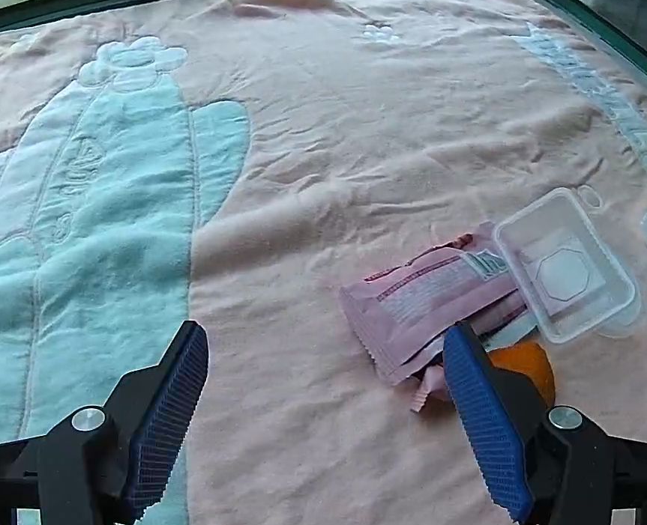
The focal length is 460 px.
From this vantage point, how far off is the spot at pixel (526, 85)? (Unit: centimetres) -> approximately 42.1 cm
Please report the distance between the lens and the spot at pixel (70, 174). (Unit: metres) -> approximately 0.278 m
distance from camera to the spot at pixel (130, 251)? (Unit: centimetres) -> approximately 24.5 cm
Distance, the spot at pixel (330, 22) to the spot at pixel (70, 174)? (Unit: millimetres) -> approximately 311 mm
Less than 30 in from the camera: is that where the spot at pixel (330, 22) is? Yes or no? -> yes
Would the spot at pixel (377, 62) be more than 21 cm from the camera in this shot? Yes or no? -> yes
